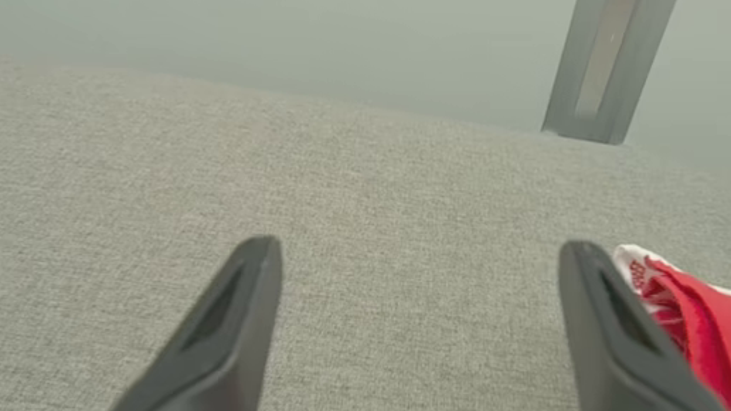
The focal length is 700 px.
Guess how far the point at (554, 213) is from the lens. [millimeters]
363 mm, roughly.
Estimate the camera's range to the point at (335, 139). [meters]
The camera is 0.412 m from the point at (335, 139).
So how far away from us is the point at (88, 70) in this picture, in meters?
Maybe 0.475 m.
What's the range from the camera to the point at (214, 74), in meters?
That's 0.778 m.
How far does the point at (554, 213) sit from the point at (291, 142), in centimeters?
Just about 15.3 cm.
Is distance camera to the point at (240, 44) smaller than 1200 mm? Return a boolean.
true
